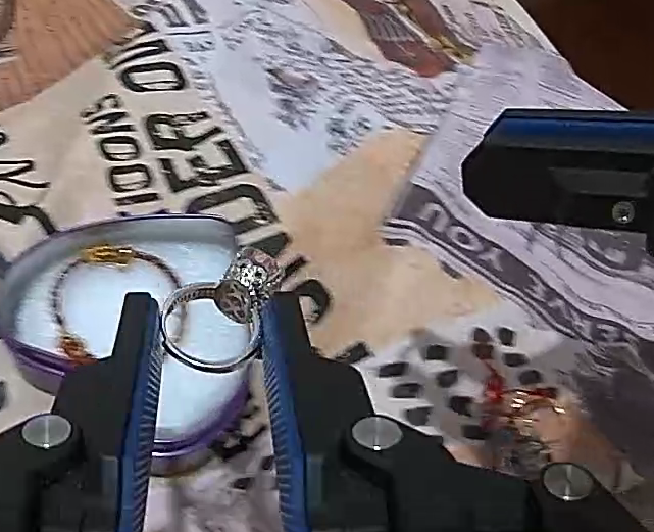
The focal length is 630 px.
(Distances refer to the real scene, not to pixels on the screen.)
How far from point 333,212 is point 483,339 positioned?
0.093 metres

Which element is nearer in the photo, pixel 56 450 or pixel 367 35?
pixel 56 450

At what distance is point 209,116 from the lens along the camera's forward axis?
1.102 ft

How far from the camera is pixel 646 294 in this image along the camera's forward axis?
290 millimetres

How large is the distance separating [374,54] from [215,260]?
0.246 meters

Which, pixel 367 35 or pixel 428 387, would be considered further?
pixel 367 35

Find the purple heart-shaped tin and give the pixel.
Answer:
(105, 303)

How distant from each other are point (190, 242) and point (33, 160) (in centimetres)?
14.0

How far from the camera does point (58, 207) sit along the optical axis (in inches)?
10.51

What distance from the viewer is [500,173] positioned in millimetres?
135

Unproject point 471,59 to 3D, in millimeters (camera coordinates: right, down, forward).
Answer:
(110, -146, 436)

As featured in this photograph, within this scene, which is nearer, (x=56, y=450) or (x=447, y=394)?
(x=56, y=450)

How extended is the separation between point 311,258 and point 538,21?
5.938 feet

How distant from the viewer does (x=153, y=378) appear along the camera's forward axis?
10.4 cm

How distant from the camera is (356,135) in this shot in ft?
1.024

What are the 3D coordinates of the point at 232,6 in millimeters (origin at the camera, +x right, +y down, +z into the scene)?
(-63, -177, 401)

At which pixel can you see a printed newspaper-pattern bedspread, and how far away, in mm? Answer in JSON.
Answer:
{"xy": [316, 70], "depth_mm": 353}

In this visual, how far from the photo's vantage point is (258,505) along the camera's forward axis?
8.21 inches

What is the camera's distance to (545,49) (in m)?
0.532
